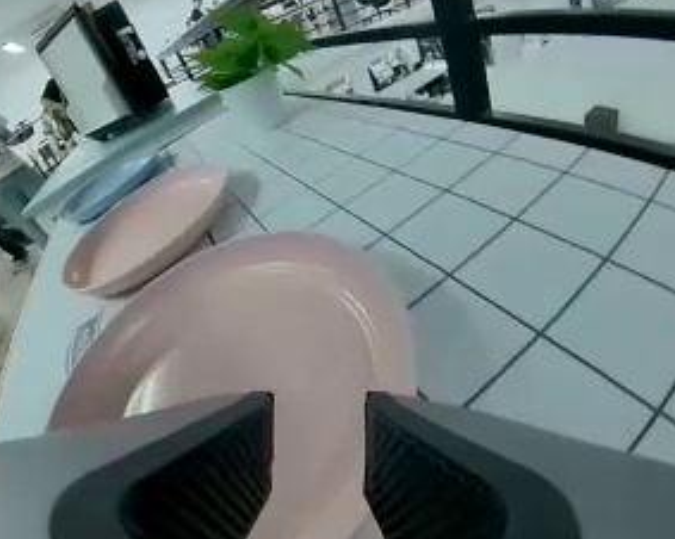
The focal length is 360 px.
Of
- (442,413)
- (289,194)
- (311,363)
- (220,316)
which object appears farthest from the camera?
(289,194)

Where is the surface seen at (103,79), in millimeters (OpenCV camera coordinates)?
(-783, -616, 954)

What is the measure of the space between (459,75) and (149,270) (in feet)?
1.882

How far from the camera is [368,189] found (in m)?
0.333

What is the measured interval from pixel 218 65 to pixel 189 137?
0.292 metres

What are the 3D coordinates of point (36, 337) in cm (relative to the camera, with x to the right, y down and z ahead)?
(-36.2, 9.4, 35.9)

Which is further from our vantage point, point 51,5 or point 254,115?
point 51,5

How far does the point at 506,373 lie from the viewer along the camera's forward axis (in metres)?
0.171

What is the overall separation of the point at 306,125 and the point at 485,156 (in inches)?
12.35

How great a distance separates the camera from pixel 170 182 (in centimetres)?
49.1

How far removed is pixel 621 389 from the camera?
0.464ft

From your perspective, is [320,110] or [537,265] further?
[320,110]

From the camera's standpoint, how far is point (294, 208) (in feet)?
1.173

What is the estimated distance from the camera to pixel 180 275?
25.9 cm

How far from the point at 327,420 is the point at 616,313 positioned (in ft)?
0.518

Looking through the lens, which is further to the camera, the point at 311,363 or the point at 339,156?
the point at 339,156

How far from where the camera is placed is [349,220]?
0.309 metres

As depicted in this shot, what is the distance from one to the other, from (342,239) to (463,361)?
0.478 feet

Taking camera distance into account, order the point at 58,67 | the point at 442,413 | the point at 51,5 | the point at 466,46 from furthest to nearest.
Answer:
the point at 51,5 > the point at 58,67 > the point at 466,46 > the point at 442,413

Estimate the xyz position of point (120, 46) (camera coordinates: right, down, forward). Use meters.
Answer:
(-0.867, -0.870, 1.115)

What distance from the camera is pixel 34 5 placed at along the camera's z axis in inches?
94.48

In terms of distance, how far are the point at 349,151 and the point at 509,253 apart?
245 millimetres

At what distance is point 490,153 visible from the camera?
0.302 metres
